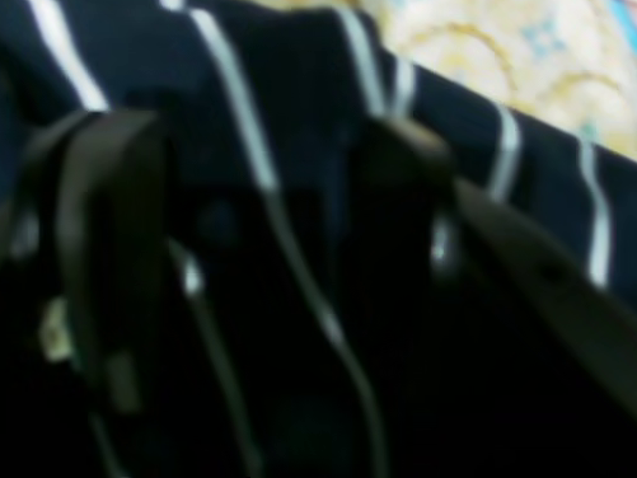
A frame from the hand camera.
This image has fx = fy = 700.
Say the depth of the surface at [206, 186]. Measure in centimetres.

13.0

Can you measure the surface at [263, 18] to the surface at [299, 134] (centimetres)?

2.3

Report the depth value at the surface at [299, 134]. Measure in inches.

5.2

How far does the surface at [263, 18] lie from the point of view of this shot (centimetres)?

13.0

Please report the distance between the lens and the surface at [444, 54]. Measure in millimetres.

163

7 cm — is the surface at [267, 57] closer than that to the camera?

No

